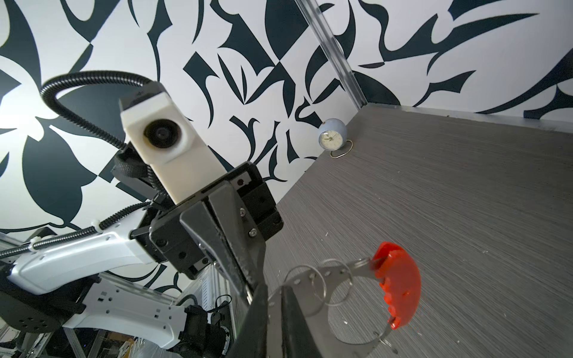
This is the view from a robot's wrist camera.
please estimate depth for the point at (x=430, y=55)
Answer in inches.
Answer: 16.9 inches
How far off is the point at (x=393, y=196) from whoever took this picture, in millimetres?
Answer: 435 millimetres
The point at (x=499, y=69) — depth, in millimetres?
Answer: 354 millimetres
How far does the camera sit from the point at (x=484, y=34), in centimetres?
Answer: 33.6 centimetres
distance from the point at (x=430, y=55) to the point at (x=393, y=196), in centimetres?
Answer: 29.2 centimetres
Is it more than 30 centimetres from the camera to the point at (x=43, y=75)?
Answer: Yes
